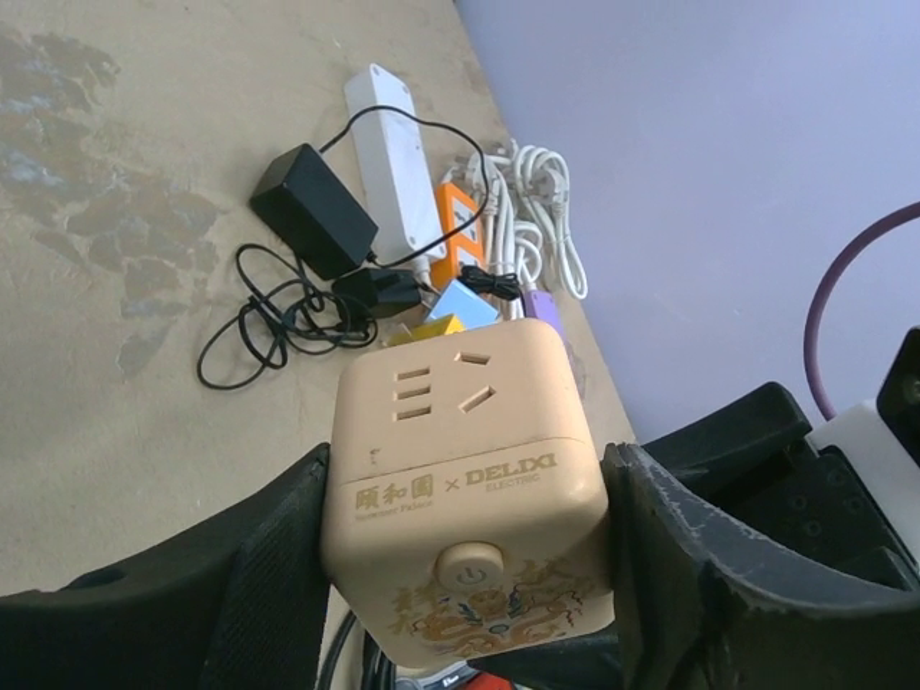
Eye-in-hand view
Mirror the photo across its vertical centre line. From the black adapter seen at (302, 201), which way is the beige cube socket now, left or right?

left

A person stands opposite the camera, facing it. Is 'reach left from the beige cube socket' the right advice for getting the black adapter?

no

If a waterline drawn on the image rose steadily from its bottom edge, which of the beige cube socket or the black adapter would it reach last?

the black adapter

